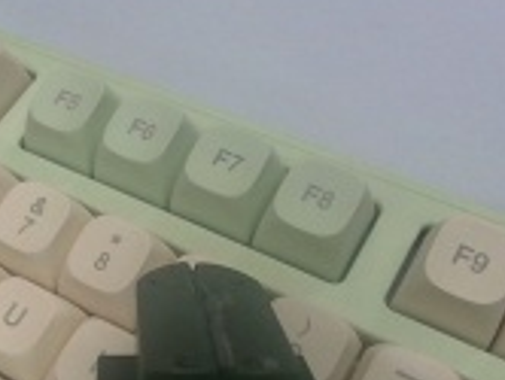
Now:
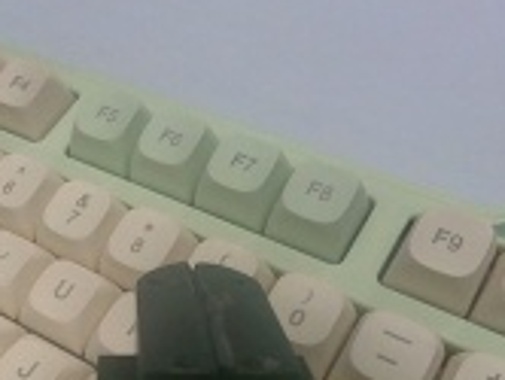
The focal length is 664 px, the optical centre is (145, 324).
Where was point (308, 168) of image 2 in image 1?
[305, 169]
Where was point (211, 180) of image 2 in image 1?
[190, 182]
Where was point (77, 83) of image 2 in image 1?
[33, 62]
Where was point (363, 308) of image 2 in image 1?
[369, 339]
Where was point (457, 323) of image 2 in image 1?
[478, 356]
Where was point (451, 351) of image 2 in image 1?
out of view
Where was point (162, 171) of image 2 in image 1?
[133, 170]
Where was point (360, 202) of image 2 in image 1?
[365, 209]
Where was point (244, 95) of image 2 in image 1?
[227, 74]
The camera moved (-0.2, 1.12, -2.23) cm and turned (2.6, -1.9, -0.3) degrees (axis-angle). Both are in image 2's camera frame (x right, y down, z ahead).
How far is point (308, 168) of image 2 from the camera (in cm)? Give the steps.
Match in image 1: (305, 169)
Lens distortion: small
Corrected for the turn = (305, 169) rotated by (-2.6, 1.9, 0.3) degrees = (328, 200)
Parallax in y = 200 - 168 = 32 px
Pixels from centre = 200 - 324 = -124 px
Depth = (focal length * move down - pixels from centre * move ahead) / parallax = (664 * 1.12 - (-124) * (-2.23)) / 32 = (743.68 - 276.52) / 32 = 467.16 / 32 = 14.6 cm
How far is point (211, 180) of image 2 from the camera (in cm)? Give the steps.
Match in image 1: (190, 182)
Lens distortion: small
Corrected for the turn = (190, 182) rotated by (-2.6, 1.9, 0.3) degrees = (212, 213)
Parallax in y = 213 - 180 = 33 px
Pixels from centre = 213 - 324 = -111 px
Depth = (focal length * move down - pixels from centre * move ahead) / parallax = (664 * 1.12 - (-111) * (-2.23)) / 33 = (743.68 - 247.53) / 33 = 496.15 / 33 = 15.0 cm
